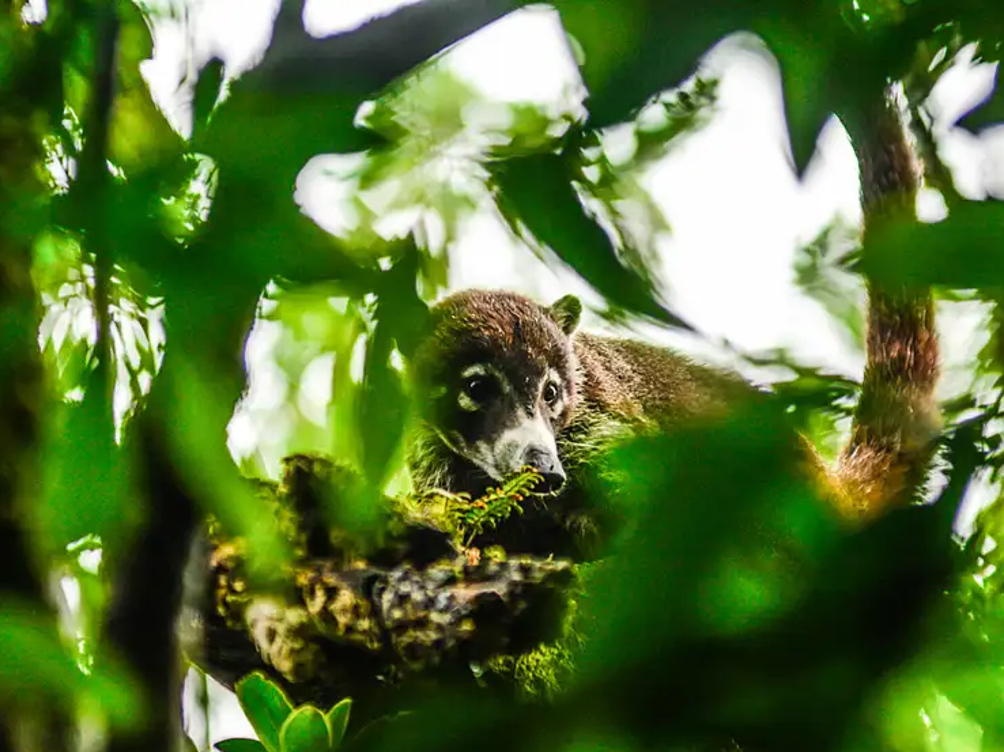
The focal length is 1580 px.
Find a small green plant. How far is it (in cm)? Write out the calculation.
Position in the image: (283, 739)
Edges: (218, 743), (342, 743)
Span in pixels = 342 - 218 = 124 px
Actual span ≈ 7.6 cm
Distance from the camera = focal length * actual span / span in pixels = 1580 * 7.6 / 124 = 96.8 cm
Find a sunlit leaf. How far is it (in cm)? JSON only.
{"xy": [264, 710], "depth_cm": 102.0}
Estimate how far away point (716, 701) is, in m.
0.537
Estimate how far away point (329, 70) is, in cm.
62.5
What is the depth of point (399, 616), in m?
1.335
